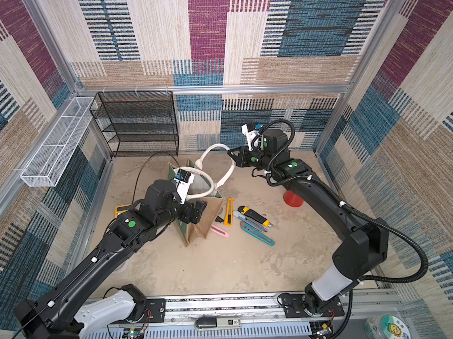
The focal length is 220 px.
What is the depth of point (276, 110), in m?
1.082
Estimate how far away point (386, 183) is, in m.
0.802
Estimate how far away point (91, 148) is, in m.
1.097
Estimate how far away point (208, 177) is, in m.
0.812
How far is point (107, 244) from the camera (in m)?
0.459
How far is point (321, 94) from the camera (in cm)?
101.0
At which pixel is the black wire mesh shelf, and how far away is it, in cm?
(131, 123), 111.4 cm
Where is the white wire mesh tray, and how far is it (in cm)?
(81, 109), 93.7 cm
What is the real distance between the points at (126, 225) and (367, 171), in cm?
94.8
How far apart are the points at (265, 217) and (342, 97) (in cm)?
65.2
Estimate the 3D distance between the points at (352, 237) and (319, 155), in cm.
93.5
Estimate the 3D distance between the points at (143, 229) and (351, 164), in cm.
97.0
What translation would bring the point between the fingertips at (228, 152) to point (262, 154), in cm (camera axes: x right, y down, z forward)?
9.2, 2.0, -11.8
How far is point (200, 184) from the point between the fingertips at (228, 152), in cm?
17.5
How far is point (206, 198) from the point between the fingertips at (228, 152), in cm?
18.9
